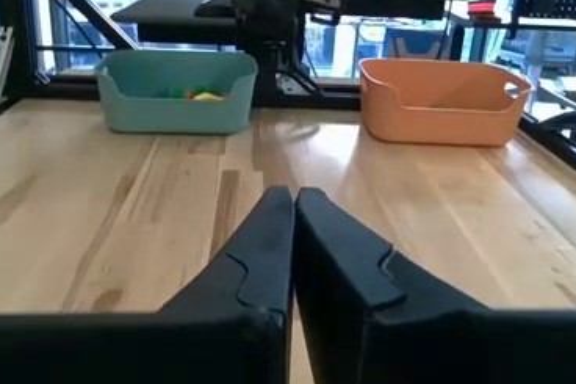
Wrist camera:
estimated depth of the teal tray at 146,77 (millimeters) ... 727
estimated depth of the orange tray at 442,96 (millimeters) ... 740
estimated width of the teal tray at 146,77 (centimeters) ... 18.7
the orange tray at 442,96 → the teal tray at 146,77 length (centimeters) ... 42.7
